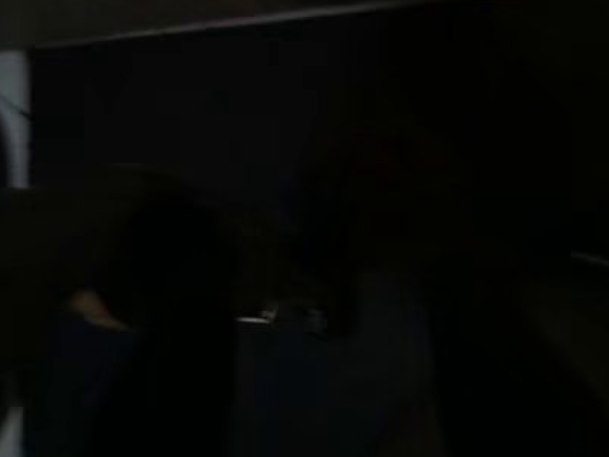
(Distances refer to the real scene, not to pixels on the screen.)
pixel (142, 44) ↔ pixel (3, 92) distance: 27.6 centimetres.
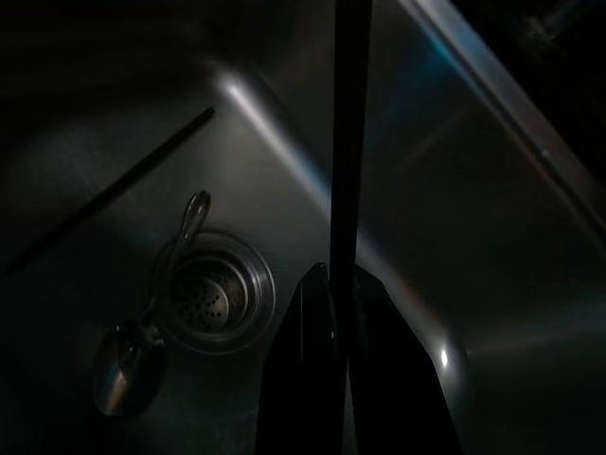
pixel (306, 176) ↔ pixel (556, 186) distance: 23.0 centimetres.
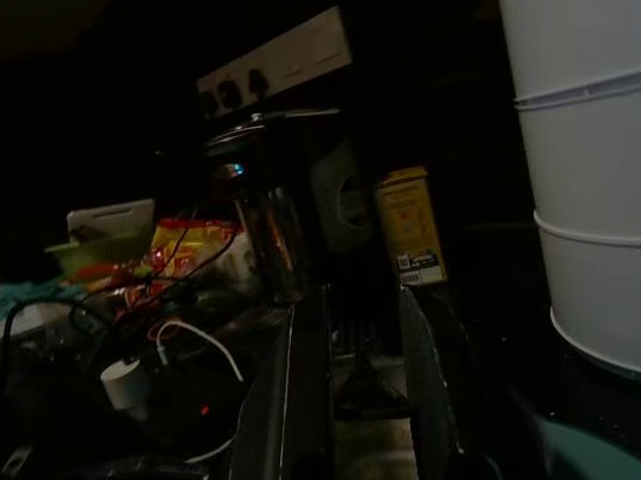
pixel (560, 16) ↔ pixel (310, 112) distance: 31.2 centimetres.
